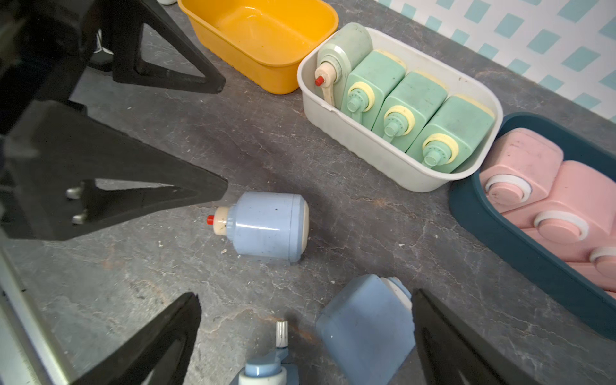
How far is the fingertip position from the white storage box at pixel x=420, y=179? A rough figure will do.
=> 0.22m
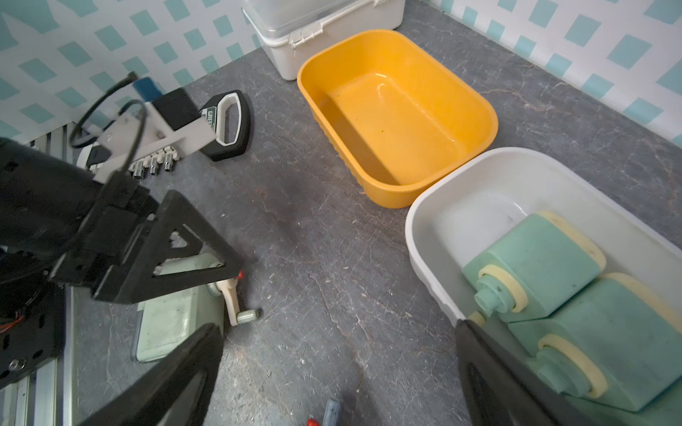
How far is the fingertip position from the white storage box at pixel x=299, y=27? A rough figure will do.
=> 0.41m
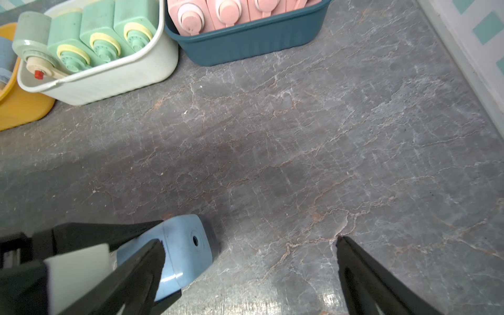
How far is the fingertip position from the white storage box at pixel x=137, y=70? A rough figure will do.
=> 0.29m
